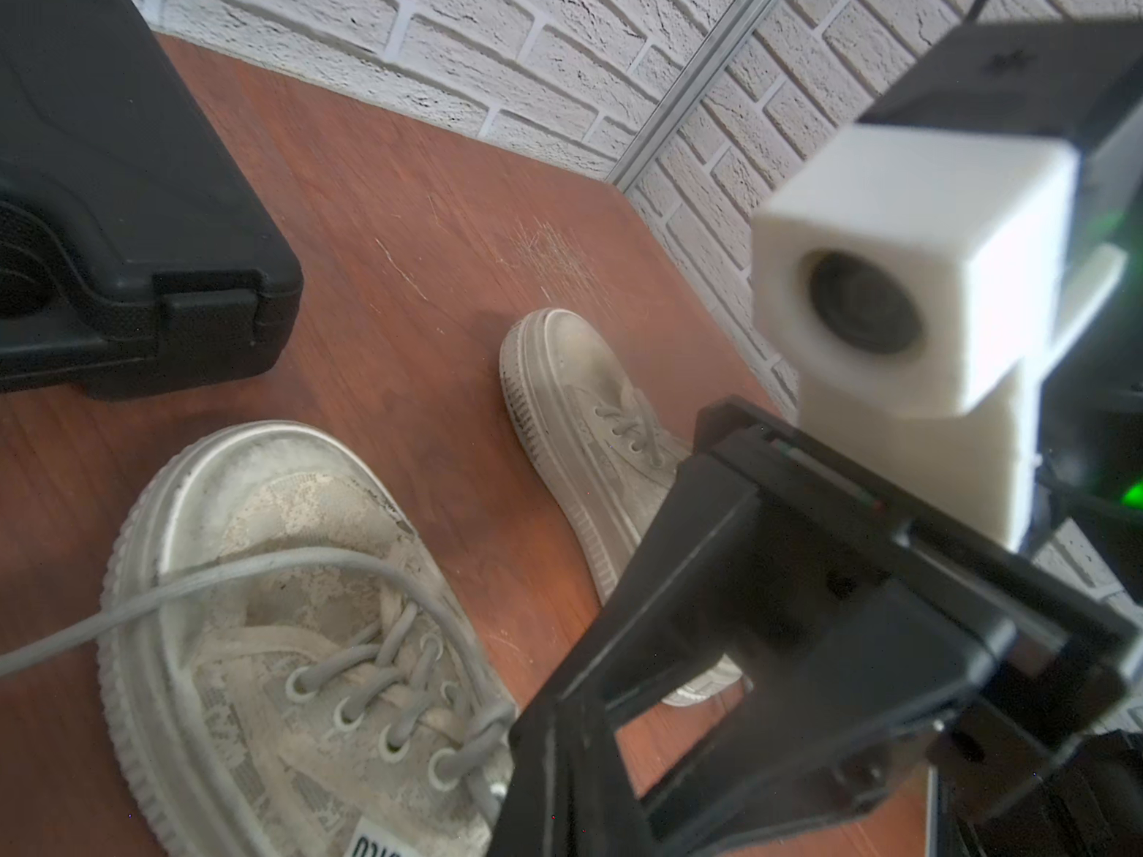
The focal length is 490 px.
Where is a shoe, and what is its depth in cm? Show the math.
Pixel: (603, 452)
Endpoints: (538, 472), (654, 414)
Apparent size = √((654 - 538)² + (472 - 414)²) = 130 px
Real size ≈ 8.0 cm
Distance from the camera = focal length · real size / apparent size = 490 · 8.0 / 130 = 30.2 cm
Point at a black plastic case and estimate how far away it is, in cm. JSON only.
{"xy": [86, 251], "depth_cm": 15.0}
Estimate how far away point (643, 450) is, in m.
0.29
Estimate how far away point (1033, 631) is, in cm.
9.9
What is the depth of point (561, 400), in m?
0.30
